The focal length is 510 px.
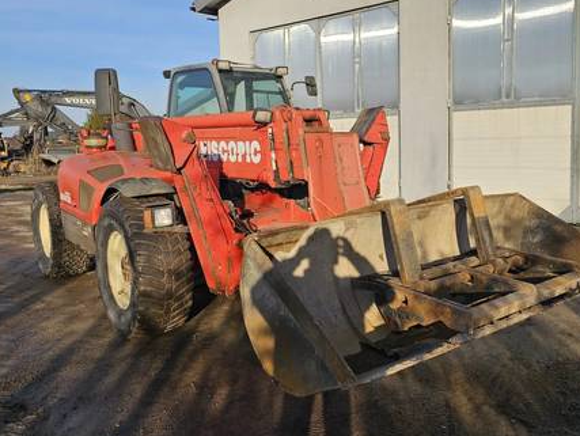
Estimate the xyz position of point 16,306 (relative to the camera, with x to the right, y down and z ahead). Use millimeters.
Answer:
(-2816, 903, 5586)

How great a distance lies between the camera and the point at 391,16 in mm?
10090

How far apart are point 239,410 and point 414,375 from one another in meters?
1.21

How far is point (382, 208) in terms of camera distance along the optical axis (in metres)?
3.45

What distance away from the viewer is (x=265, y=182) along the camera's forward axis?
4365 mm

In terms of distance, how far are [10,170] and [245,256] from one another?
92.3 ft

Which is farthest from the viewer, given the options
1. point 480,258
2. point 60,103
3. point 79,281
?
point 60,103

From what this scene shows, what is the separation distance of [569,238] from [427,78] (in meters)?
6.40

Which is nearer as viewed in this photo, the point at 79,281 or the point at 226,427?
the point at 226,427

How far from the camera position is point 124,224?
4097 millimetres

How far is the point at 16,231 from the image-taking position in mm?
10331

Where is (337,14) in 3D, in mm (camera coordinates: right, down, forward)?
(1060, -4544, 11015)

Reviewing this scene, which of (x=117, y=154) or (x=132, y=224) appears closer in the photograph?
(x=132, y=224)

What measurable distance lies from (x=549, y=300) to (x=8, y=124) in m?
29.1

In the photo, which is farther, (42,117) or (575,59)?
(42,117)

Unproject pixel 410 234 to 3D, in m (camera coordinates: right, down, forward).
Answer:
(0.81, 0.11, 3.37)

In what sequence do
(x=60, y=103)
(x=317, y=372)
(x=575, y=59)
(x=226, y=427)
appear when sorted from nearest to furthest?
(x=317, y=372) < (x=226, y=427) < (x=575, y=59) < (x=60, y=103)

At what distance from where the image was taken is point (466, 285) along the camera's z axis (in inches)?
134

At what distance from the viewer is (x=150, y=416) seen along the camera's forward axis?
10.5 feet

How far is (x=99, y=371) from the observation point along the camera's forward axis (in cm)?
385

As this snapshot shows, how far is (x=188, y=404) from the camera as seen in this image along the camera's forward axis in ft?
10.9

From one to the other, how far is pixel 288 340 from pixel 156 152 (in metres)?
2.20

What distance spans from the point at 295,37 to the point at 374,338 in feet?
32.9
